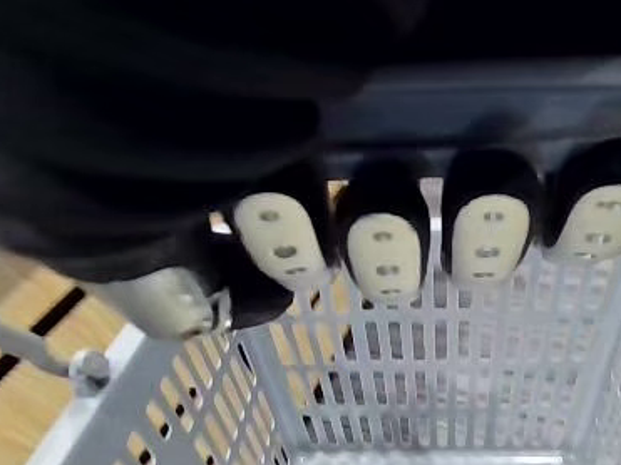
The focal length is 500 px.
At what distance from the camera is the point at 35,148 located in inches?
2.32

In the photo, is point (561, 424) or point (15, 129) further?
point (561, 424)

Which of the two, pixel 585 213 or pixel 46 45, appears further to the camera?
pixel 585 213

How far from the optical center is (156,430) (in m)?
0.223

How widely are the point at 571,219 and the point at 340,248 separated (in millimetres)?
39

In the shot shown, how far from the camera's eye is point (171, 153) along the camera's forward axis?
2.40 inches

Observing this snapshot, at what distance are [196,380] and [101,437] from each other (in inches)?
3.30

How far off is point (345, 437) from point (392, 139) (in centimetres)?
33.4

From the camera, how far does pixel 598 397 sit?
28.5cm

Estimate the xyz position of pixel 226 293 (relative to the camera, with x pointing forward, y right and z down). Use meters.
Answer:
(0.099, -0.016, 0.012)

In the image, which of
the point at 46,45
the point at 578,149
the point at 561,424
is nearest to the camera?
the point at 46,45

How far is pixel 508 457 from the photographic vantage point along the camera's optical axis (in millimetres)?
343

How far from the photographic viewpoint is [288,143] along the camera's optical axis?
2.61 inches

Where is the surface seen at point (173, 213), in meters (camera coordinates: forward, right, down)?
(0.069, -0.017, -0.002)

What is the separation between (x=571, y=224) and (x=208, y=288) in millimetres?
64

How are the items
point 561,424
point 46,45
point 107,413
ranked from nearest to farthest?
1. point 46,45
2. point 107,413
3. point 561,424

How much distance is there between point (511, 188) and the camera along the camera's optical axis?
75mm

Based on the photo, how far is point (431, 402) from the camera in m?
0.337

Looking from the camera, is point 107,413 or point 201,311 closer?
point 201,311

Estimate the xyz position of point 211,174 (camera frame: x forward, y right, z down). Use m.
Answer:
(0.065, -0.012, -0.007)

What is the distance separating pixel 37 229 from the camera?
0.225 ft

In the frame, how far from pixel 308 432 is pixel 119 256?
336mm

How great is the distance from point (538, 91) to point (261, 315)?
7.0cm
